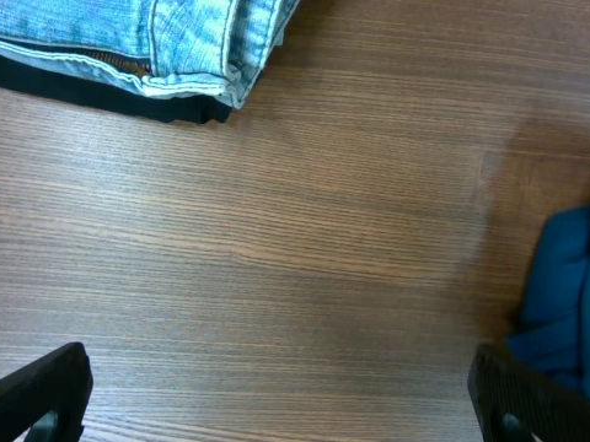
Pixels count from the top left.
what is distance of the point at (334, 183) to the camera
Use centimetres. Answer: roughly 27.3 cm
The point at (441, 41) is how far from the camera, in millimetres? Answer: roughly 272 mm
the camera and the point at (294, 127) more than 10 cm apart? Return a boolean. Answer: true
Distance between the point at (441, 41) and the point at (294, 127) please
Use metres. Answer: roughly 0.116 m
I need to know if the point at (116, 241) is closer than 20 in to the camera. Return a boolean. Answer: true
